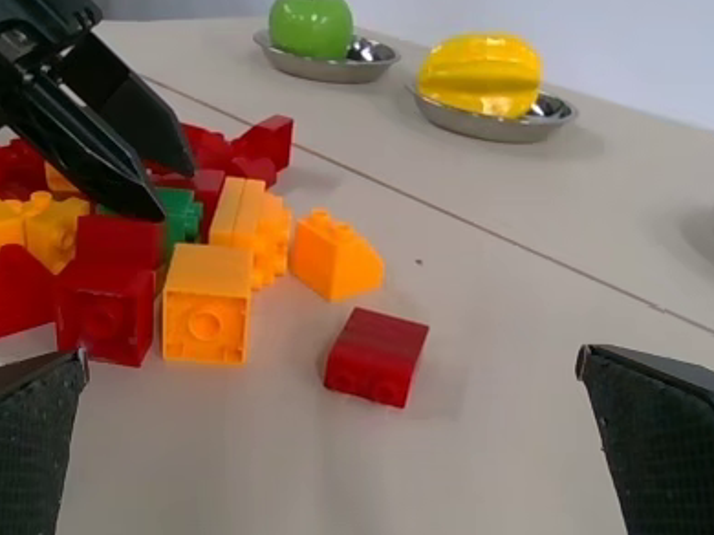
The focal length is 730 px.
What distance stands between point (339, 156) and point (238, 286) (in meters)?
0.249

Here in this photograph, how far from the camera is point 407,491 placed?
0.224 meters

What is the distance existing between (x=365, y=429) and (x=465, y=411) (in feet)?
0.133

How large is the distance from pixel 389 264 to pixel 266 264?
7.2 cm

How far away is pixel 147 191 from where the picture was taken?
0.293 m

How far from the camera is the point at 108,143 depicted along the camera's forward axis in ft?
0.947

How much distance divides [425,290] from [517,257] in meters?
0.070

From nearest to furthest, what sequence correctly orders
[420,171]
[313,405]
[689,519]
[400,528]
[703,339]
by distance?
1. [689,519]
2. [400,528]
3. [313,405]
4. [703,339]
5. [420,171]

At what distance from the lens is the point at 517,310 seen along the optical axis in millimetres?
339

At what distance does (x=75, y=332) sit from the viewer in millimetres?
254

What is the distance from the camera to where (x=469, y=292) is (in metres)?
0.350

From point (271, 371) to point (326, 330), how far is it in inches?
1.53

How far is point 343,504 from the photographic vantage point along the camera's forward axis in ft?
0.706

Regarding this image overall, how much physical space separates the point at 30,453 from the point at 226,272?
19.4cm

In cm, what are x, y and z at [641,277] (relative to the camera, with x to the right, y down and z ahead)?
(14.8, 0.6, 39.0)

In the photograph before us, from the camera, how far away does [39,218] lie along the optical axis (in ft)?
0.942

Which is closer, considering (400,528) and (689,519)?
(689,519)

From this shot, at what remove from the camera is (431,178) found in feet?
1.583

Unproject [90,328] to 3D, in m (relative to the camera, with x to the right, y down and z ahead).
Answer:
(-0.096, 0.022, 0.253)

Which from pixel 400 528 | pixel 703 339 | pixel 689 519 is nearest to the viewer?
pixel 689 519

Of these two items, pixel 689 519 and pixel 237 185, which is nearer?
pixel 689 519

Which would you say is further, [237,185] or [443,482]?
[237,185]

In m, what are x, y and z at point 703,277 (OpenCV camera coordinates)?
(0.185, 0.006, 0.400)
